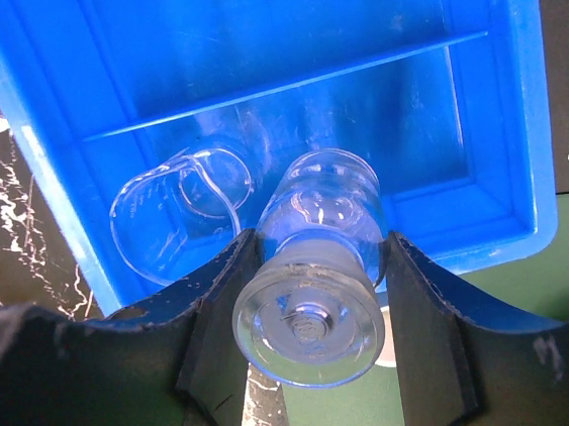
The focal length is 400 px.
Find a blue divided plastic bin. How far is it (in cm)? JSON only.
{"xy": [420, 97], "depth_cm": 22.3}
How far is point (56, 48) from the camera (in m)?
0.168
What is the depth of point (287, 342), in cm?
10.2
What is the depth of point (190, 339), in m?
0.067
